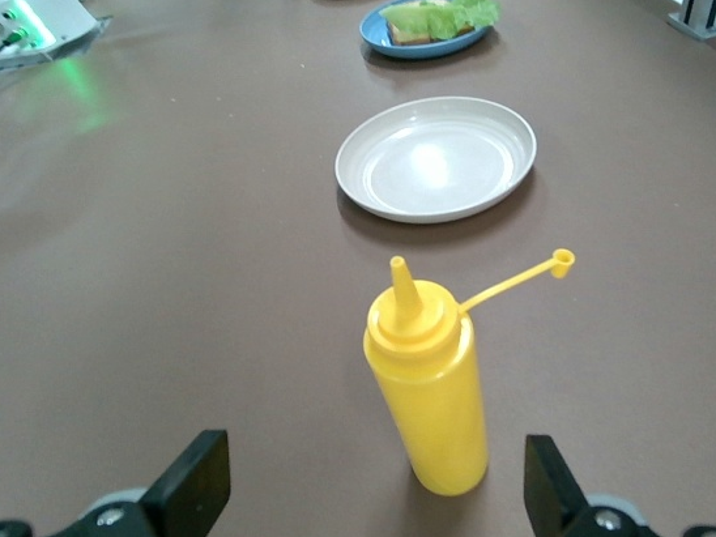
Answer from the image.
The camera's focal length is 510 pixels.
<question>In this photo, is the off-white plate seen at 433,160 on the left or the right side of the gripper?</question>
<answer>right</answer>
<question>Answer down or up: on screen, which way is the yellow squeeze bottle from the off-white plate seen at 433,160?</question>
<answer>down</answer>
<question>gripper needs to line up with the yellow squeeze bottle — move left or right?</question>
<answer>right</answer>
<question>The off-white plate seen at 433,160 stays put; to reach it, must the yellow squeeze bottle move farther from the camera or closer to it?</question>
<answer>farther</answer>
